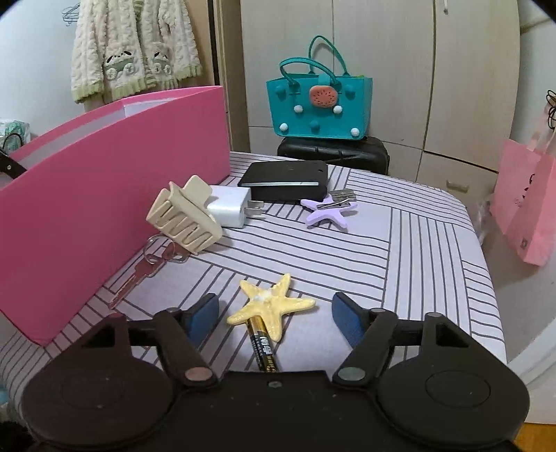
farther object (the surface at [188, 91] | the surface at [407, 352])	the surface at [188, 91]
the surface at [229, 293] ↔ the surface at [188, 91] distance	0.248 m
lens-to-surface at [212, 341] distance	0.144 m
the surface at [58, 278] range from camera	0.130 m
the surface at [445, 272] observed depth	0.178 m
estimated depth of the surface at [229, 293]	0.174 m
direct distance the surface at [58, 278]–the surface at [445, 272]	0.291 m
